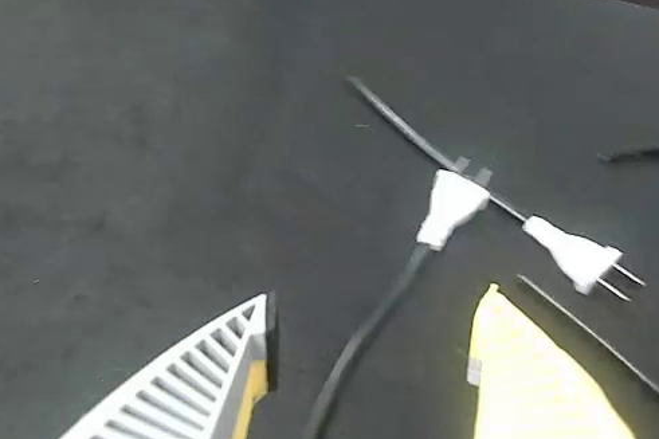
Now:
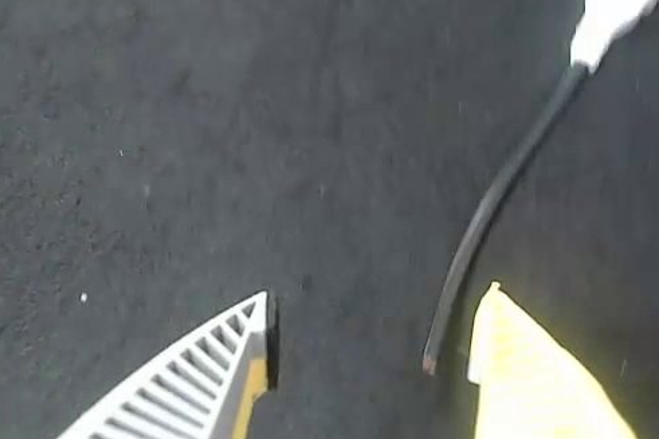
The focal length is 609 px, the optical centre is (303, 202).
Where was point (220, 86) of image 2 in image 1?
[134, 231]
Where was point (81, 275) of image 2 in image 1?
out of view
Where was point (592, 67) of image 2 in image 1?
[438, 247]
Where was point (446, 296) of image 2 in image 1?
[310, 431]
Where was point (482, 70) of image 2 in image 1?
[352, 241]
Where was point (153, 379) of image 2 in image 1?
on the gripper
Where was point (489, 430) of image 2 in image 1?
on the gripper
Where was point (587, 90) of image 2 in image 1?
[428, 266]
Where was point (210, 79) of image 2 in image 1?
[125, 224]
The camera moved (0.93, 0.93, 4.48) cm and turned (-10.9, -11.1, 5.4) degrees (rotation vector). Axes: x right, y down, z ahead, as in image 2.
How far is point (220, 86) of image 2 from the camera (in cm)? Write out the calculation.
In image 1: (134, 231)
Lens distortion: small
Corrected for the turn = (134, 231) rotated by (10.9, 11.1, -5.4) degrees = (253, 125)
Shift in y = 125 - 86 = 39 px
Pixels from centre = 125 - 202 = -77 px
Depth = (focal length * move down - pixels from centre * move ahead) / shift = (609 * 0.93 - (-77) * 4.48) / 39 = (566.37 - (-344.96)) / 39 = 911.33 / 39 = 23.4 cm
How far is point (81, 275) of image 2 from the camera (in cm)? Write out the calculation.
In image 1: out of view, so can't triangulate
Depth ~ 20.9 cm
